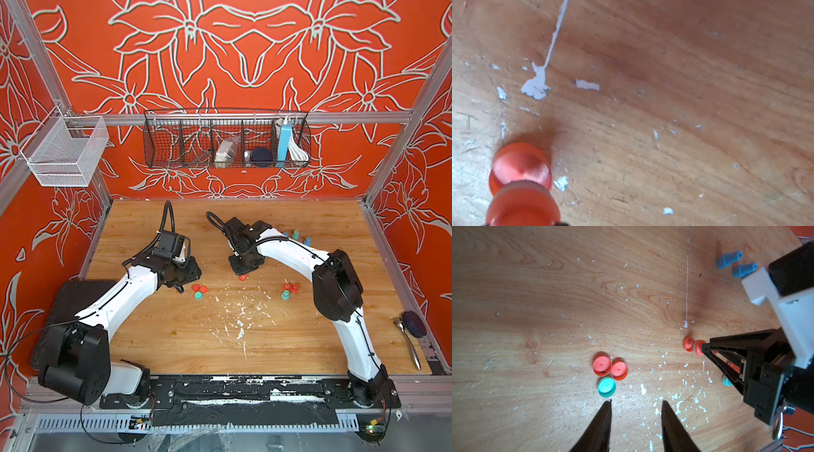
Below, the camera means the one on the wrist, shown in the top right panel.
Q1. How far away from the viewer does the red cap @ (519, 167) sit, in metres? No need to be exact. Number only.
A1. 0.12

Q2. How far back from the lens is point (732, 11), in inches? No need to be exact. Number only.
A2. 5

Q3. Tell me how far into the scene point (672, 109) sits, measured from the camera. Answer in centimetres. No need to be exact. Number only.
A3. 14

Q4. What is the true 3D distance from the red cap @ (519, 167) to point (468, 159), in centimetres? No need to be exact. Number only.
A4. 2

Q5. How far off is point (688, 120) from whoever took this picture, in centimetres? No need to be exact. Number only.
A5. 15

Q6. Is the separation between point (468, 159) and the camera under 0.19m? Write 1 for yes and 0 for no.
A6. 1

